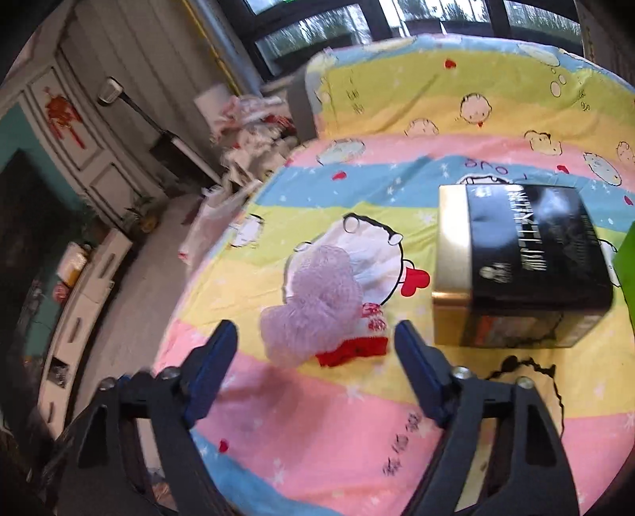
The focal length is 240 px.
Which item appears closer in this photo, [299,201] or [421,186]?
[421,186]

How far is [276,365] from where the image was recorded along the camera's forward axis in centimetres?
23.3

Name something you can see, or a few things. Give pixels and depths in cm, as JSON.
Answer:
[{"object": "box", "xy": [520, 262], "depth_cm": 11.5}, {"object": "pouf", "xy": [314, 306], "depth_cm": 17.7}]

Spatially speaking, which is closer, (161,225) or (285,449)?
(285,449)

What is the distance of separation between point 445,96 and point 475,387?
1.713ft

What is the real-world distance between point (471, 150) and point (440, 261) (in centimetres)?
30.3

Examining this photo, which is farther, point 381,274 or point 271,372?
point 381,274

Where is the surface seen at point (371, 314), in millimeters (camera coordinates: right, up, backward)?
(46, -47, -207)

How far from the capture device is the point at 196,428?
20.3cm

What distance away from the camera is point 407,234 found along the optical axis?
278mm

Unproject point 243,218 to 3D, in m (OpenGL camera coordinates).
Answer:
(-0.133, 0.073, -0.409)

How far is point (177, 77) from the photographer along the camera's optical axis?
843 millimetres

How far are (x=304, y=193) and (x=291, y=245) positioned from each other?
0.369ft

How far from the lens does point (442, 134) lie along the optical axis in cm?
38.7

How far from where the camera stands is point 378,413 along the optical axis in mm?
172

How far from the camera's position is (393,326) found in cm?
21.9

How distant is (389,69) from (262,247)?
449 mm

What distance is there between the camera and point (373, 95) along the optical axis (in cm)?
43.1
